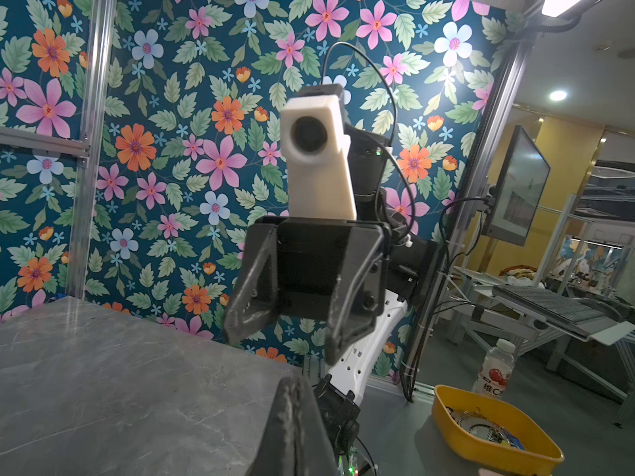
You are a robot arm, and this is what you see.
So how far away from us is the bottle at (495, 371) in this picture? Report lengths in mm. Tell me briefly.
774 millimetres or so.
Of the yellow tub at (441, 413) and the surface at (133, 225), which lies nearer to the camera? Tell me briefly.
The closer one is the yellow tub at (441, 413).
is the camera less than 1700 millimetres away from the surface at (132, 133)
Reply YES or NO.
YES
I'm trying to figure out if the surface at (335, 394) or the surface at (174, 139) is closer to the camera. Which? Tell me briefly.
The surface at (335, 394) is closest.
Between the surface at (239, 290) and the surface at (266, 127), what's closest to the camera? Tell me briefly.
The surface at (239, 290) is closest.
